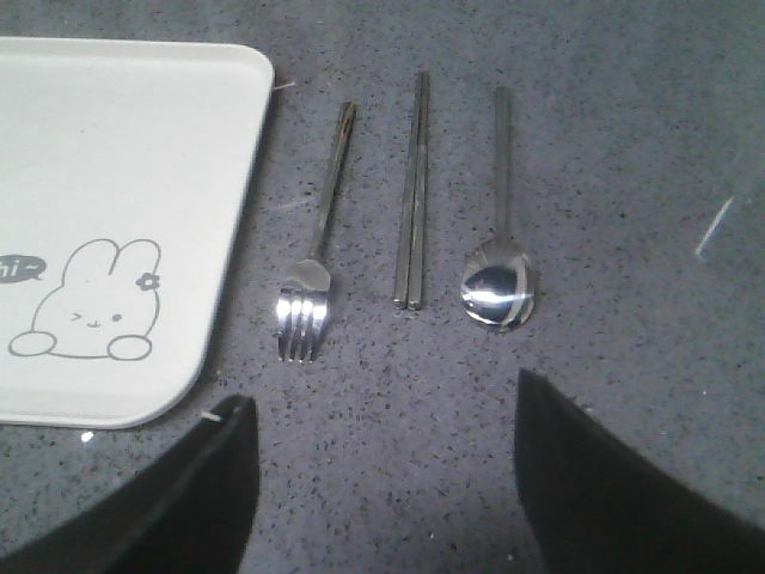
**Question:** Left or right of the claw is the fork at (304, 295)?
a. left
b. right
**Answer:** a. left

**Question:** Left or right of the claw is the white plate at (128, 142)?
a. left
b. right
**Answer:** a. left

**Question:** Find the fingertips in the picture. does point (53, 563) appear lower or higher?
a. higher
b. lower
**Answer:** b. lower

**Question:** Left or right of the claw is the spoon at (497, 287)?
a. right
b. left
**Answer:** a. right

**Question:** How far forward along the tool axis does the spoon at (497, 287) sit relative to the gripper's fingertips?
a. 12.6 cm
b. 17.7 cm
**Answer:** b. 17.7 cm

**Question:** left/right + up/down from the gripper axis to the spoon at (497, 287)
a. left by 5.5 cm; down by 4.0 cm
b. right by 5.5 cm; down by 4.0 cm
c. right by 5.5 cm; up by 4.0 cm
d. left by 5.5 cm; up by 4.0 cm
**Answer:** b. right by 5.5 cm; down by 4.0 cm

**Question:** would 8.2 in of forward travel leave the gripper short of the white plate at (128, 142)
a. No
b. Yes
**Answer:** b. Yes

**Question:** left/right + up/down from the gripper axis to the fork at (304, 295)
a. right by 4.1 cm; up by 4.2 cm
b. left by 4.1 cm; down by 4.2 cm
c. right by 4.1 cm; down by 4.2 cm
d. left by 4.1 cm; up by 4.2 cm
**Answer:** b. left by 4.1 cm; down by 4.2 cm

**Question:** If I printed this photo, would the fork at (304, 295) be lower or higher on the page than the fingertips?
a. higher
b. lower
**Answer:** a. higher

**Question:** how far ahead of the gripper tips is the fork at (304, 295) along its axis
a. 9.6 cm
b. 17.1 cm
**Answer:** b. 17.1 cm

